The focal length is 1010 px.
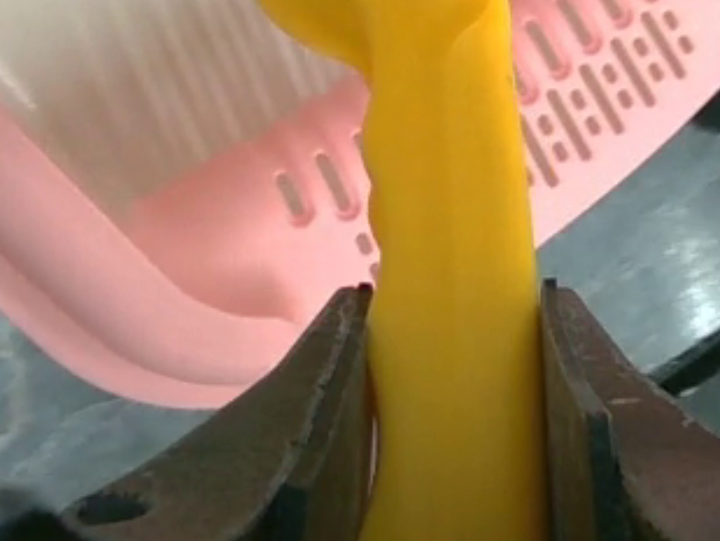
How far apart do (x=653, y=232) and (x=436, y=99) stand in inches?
12.97

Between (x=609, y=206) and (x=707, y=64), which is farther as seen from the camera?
(x=609, y=206)

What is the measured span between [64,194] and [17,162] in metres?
0.01

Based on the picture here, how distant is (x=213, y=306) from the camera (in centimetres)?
26.4

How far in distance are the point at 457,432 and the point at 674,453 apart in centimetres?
3.8

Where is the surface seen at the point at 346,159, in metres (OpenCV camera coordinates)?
(-0.003, -0.030, 0.275)

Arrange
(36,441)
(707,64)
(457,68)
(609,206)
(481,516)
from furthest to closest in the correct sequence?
(609,206) > (36,441) > (707,64) > (457,68) > (481,516)

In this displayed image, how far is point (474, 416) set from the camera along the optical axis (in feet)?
0.40

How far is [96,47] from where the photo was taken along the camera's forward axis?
1.047 feet

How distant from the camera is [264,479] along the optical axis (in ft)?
0.27

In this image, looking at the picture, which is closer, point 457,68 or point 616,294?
point 457,68

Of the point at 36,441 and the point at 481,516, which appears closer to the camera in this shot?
the point at 481,516

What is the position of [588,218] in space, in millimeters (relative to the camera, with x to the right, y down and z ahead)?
(99, -23, 426)

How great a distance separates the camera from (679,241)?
45.3 centimetres

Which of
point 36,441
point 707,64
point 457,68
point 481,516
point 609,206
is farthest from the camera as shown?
point 609,206

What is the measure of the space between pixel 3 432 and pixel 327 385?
28.8 cm

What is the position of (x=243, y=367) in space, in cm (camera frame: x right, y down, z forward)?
(-3.0, 2.5, 27.6)

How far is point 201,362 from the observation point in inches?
10.67

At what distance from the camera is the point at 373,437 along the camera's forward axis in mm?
123

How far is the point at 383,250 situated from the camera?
13.4 centimetres

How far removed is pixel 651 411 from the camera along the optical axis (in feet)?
0.31

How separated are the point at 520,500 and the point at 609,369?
21mm

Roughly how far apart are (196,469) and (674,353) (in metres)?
0.43
